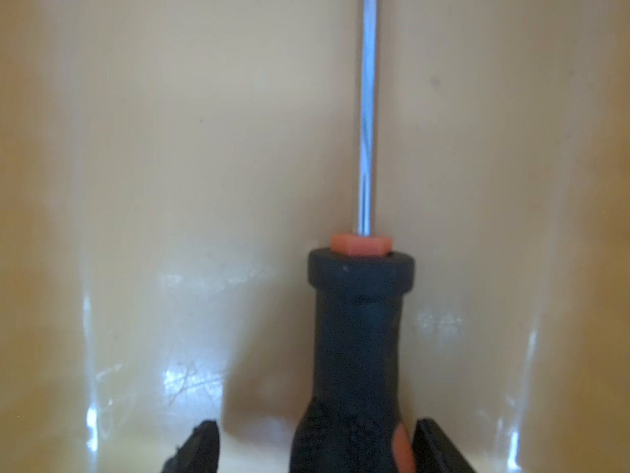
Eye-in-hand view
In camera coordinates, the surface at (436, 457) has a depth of 76 mm.
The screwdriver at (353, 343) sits 81 mm from the camera.
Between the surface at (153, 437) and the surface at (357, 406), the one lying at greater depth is the surface at (153, 437).
